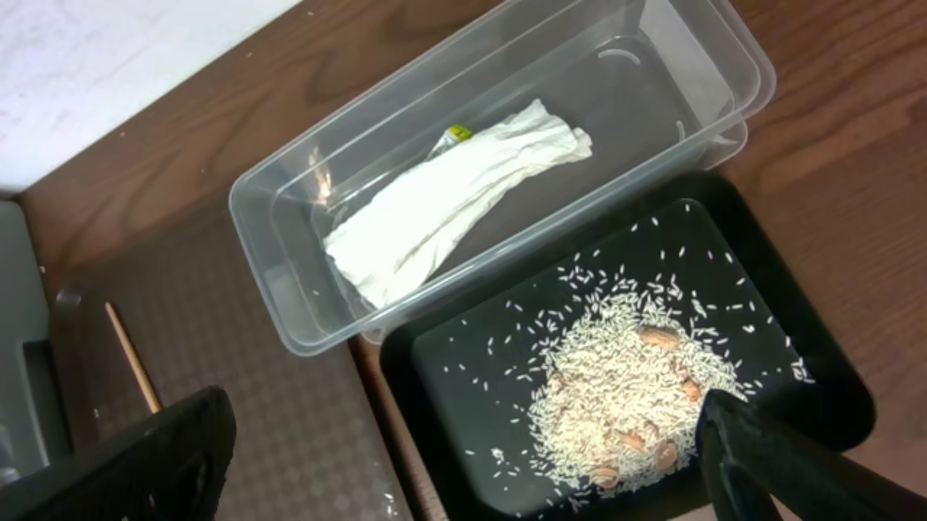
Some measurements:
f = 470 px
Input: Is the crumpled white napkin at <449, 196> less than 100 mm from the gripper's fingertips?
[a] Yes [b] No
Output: b
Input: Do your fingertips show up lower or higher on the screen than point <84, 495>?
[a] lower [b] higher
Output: b
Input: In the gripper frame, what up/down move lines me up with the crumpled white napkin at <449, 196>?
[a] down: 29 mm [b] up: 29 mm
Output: a
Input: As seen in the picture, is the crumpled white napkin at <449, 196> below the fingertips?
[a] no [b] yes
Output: a
